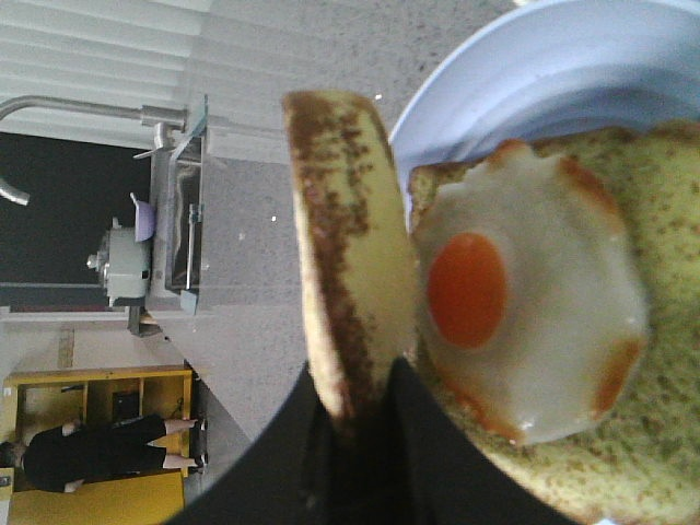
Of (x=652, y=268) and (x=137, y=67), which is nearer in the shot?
(x=652, y=268)

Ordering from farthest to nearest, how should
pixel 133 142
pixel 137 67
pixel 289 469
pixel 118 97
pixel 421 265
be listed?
1. pixel 133 142
2. pixel 118 97
3. pixel 137 67
4. pixel 421 265
5. pixel 289 469

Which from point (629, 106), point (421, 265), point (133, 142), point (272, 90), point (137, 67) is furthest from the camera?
point (133, 142)

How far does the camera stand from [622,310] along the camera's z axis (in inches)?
4.91

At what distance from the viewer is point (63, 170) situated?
1768 millimetres

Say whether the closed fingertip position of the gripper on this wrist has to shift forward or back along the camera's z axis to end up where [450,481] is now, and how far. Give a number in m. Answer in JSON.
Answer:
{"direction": "back", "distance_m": 0.048}

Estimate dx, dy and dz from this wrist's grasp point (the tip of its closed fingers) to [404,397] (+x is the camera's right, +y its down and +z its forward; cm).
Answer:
(0.7, -0.7, -2.4)

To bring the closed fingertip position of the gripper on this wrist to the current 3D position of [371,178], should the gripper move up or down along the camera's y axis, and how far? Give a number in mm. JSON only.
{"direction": "up", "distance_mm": 45}

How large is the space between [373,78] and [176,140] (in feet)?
3.082

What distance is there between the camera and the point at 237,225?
2.178 feet

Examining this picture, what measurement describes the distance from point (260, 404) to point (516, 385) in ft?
1.336

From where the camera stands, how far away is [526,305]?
0.483 ft

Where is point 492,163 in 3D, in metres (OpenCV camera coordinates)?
(0.047, -0.028, 0.173)

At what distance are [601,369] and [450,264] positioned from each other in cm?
6.2

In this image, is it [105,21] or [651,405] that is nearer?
[651,405]

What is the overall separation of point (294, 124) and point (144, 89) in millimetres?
1407

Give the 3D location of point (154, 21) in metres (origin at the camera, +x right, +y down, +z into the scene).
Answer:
(-0.363, -0.431, 1.026)

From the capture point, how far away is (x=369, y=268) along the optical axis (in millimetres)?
91

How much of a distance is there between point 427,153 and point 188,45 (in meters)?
1.036

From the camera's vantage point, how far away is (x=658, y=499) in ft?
0.407

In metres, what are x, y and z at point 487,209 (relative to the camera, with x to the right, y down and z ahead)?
(0.044, -0.013, 0.167)

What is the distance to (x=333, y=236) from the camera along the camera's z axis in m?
0.090

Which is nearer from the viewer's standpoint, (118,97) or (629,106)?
(629,106)

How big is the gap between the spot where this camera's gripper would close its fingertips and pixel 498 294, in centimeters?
6.1

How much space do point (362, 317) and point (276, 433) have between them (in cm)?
2.3

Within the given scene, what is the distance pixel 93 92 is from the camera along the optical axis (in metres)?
1.372

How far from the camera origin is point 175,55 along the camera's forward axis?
1171mm
